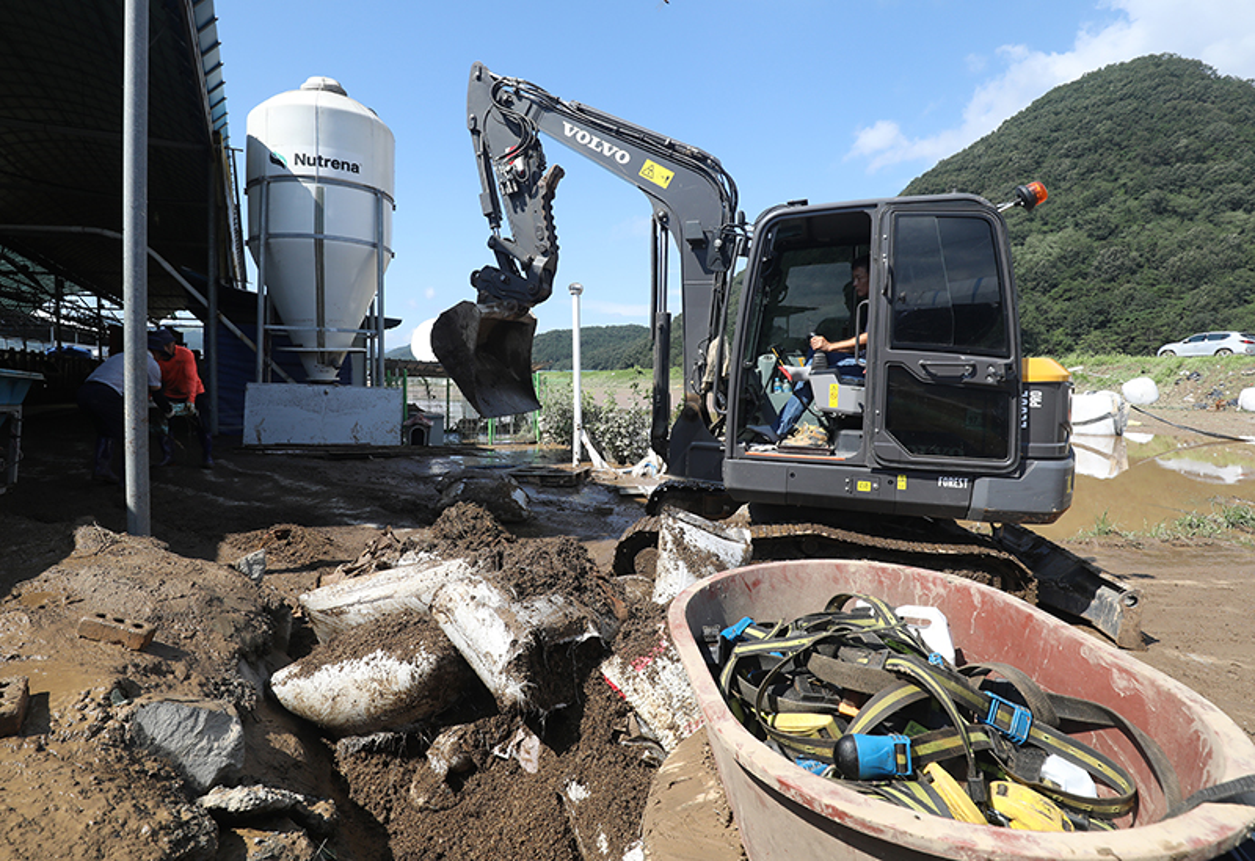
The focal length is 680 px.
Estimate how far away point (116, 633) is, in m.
2.60
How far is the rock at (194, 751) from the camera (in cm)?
221.7
